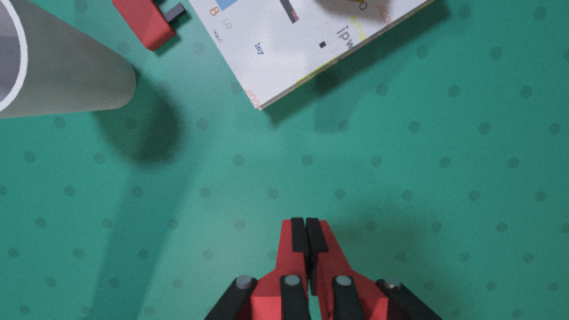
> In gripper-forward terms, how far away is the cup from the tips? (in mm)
9
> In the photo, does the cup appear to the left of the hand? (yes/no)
Yes
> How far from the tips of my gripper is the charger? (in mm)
197
